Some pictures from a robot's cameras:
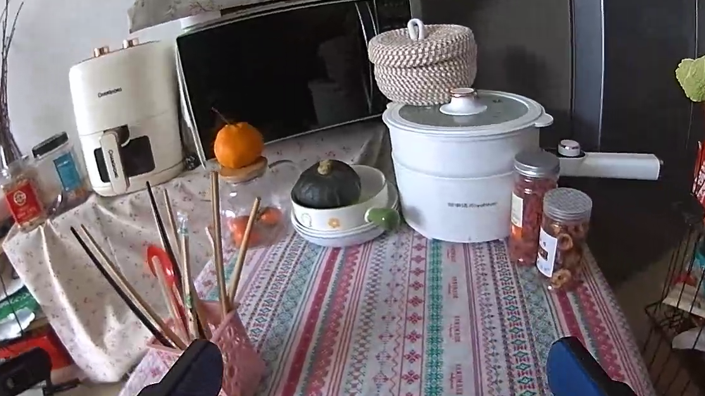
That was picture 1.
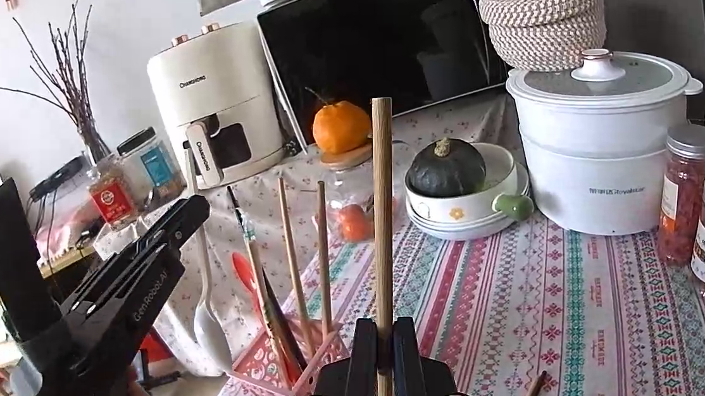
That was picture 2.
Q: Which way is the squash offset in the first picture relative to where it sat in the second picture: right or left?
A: left
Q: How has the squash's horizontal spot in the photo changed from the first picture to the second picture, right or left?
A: right
